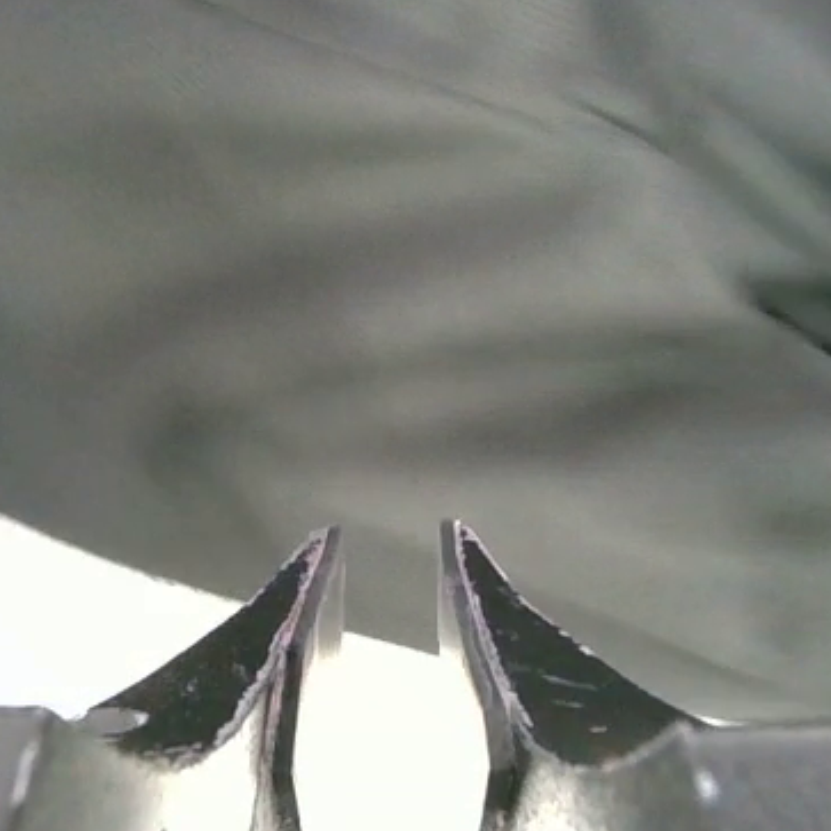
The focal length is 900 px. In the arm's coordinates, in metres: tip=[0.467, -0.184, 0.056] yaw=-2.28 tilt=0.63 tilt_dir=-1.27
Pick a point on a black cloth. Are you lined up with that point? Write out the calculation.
Black cloth: pixel (635, 225)
Going straight down, the gripper lands at: (323, 468)
Gap right in the image ≈ 0.065 m
Gap up in the image ≈ 0.045 m
Image right, in the arm's axes = (cos(yaw), sin(yaw)) = (cos(-2.28), sin(-2.28)) = (-0.651, -0.759)
Image up, in the arm's axes = (-sin(yaw), cos(yaw)) = (0.759, -0.651)
Move = gap right · image right + gap up · image up = 0.065 · (-0.651, -0.759) + 0.045 · (0.759, -0.651) = (-0.008, -0.079) m
Target = tip + move = (0.467, -0.184) + (-0.008, -0.079) = (0.459, -0.263) m
Distance to move = √((-0.008)² + (-0.079)²) = 0.079 m
Lined up (within 0.02 m)? 0.079 ≥ 0.02, so no
